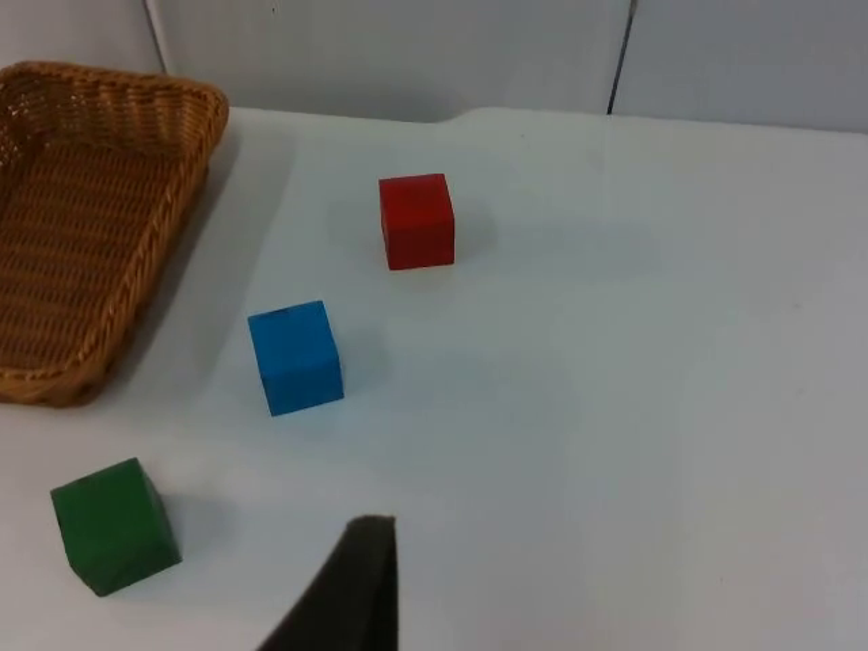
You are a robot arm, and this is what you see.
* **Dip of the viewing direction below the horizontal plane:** 53°
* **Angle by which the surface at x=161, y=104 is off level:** 70°
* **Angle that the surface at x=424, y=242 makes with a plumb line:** 1°
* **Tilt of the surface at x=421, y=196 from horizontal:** 1°
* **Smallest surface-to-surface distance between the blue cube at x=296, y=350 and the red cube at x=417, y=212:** 7.6 centimeters
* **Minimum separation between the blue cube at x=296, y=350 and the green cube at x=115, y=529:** 8.4 centimeters
